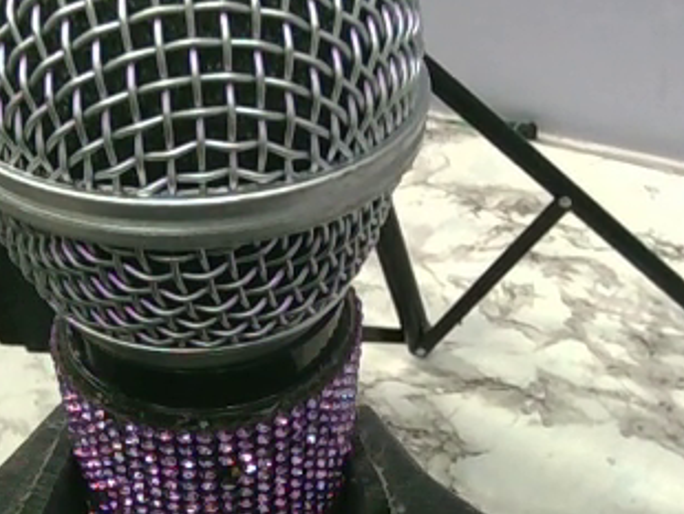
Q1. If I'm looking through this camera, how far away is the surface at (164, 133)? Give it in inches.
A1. 2.9 in

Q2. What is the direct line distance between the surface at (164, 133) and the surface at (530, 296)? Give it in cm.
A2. 57.4 cm

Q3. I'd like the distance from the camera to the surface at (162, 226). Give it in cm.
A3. 7.6 cm

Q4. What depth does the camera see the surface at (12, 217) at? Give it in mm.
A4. 80 mm

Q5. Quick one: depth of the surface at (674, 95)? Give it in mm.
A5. 672 mm

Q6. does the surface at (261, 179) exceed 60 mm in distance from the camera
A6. yep

